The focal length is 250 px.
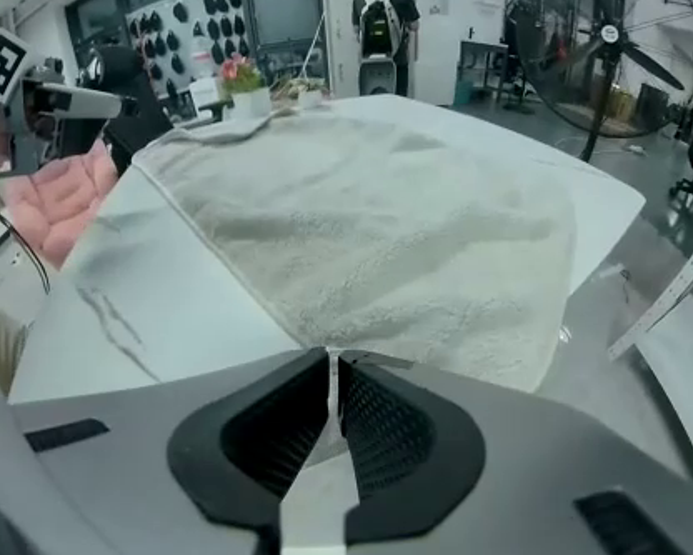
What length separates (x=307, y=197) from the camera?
0.811 ft

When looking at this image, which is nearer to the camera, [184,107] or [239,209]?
[239,209]

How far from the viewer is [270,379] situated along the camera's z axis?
8.8 centimetres

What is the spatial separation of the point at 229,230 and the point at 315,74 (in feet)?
11.078

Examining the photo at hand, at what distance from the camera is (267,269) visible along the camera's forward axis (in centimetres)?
17.6

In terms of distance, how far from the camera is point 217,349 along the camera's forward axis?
13.9 centimetres

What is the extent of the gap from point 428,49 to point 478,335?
311.4 centimetres

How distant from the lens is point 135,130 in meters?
0.721

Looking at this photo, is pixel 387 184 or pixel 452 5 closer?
pixel 387 184

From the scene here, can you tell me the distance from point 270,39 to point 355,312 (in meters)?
3.609

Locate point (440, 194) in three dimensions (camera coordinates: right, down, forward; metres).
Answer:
(0.097, -0.082, 0.238)

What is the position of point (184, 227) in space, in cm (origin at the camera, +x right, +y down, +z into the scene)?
(-16.3, -4.5, 22.1)

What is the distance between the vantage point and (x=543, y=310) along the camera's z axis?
0.151m

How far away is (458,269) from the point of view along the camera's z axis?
163mm

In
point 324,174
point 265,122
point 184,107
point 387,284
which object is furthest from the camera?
point 184,107

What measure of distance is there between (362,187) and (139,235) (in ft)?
0.804

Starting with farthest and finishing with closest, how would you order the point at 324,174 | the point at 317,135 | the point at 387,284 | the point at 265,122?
the point at 265,122, the point at 317,135, the point at 324,174, the point at 387,284

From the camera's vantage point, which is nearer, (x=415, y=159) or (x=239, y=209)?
(x=239, y=209)

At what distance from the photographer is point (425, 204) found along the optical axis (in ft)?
0.748

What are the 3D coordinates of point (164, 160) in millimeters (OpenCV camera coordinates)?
(-323, -194, 349)

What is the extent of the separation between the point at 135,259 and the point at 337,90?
9.251ft

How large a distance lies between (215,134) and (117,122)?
0.718m

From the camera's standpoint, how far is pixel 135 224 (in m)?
0.229
